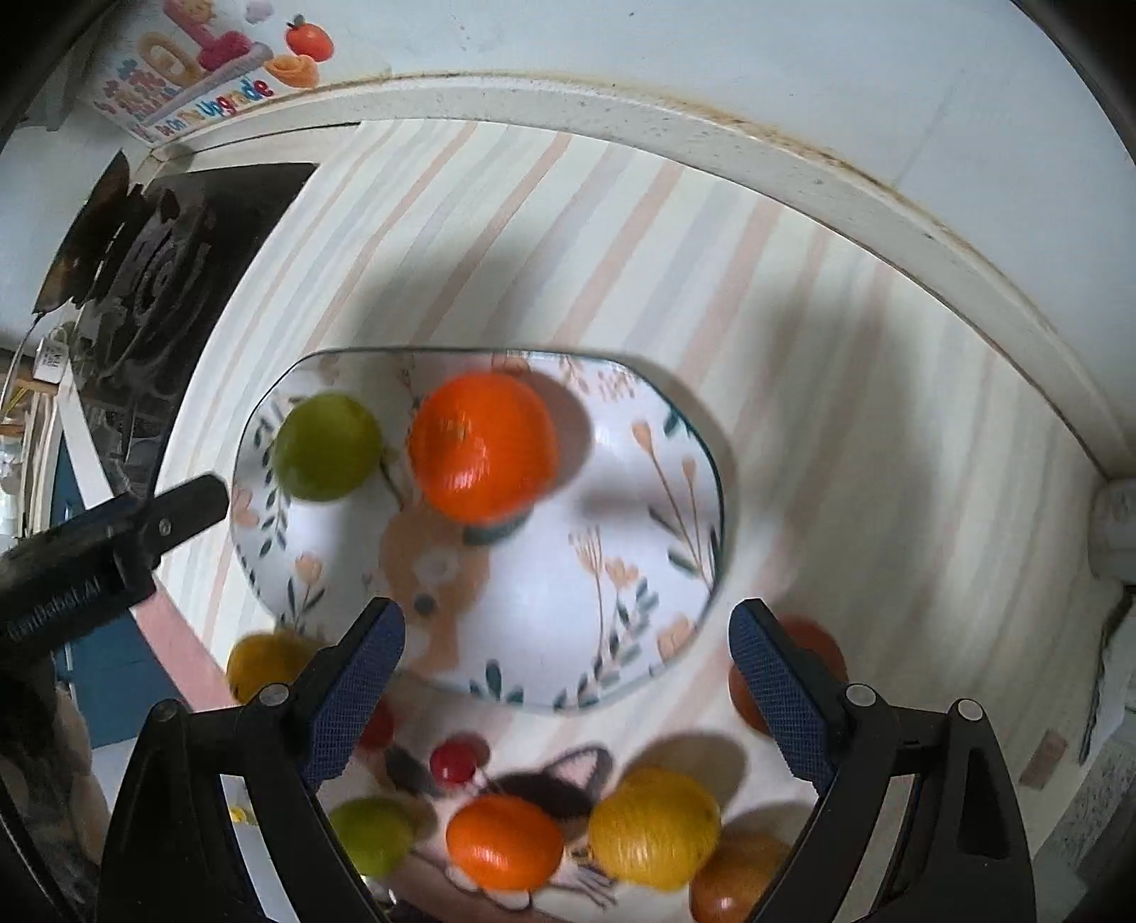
(1) Toward the orange at column 483, row 453 in the image: is the brownish fruit at column 802, row 629 moved up or down?
Solution: Up
(2) Right or left? Which way must the brownish fruit at column 802, row 629 be moved for it to appear horizontally centred in the photo?
Solution: Left
(3) Which is it in the photo: is the orange at column 483, row 453 to the left or to the right of the lemon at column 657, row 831?
Solution: Left
(4) Can you confirm whether the orange at column 483, row 453 is narrower than 10 centimeters?
Solution: Yes
(5) In the frame, which way do you look from the lemon to find the orange at column 483, row 453: down or up?
Solution: Up
